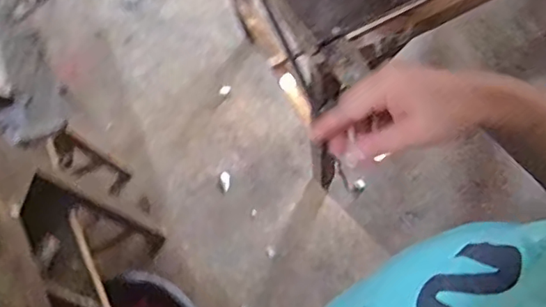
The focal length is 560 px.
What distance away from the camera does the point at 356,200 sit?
1409mm

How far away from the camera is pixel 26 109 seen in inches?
42.81

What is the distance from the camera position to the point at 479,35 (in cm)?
143.0

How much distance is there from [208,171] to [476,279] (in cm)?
123.0

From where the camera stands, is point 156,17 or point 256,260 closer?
point 256,260

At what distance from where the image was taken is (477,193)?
134.7 cm

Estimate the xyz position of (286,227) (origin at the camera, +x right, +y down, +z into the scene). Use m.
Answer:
(0.037, 0.189, 1.432)

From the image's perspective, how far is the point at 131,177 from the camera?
1.54 meters

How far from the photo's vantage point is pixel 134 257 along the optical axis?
1.31m

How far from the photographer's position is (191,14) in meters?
1.62

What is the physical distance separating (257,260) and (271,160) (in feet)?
0.85

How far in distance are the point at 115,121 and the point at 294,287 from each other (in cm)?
67.9

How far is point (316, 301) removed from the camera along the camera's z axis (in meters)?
1.36

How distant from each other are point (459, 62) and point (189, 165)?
0.78m

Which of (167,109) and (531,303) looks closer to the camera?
(531,303)

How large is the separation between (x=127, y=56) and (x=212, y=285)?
0.70 metres

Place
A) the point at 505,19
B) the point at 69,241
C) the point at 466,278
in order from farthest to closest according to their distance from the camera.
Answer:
the point at 505,19 > the point at 69,241 > the point at 466,278

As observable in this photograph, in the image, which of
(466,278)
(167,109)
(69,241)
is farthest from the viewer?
(167,109)

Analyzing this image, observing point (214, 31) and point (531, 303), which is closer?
point (531, 303)

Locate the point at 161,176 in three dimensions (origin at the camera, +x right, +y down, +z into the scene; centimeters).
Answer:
(-29.0, 6.1, 151.8)

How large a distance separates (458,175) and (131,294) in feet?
2.66

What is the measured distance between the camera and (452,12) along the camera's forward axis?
32.35 inches

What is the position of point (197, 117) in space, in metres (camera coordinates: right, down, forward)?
(-0.205, -0.099, 1.568)
